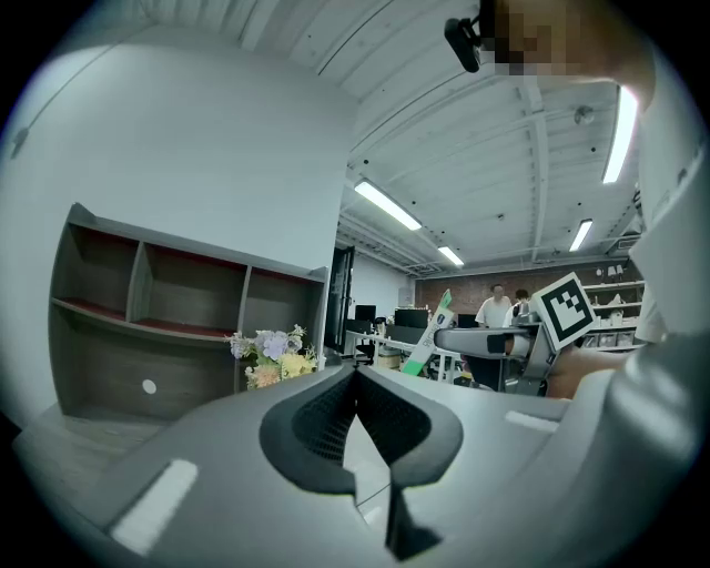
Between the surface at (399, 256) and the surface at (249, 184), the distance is 14 feet.
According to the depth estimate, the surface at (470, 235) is 10 feet from the camera.
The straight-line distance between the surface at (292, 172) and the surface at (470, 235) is 12 feet.
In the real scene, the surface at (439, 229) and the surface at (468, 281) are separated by 8 feet, point to point.
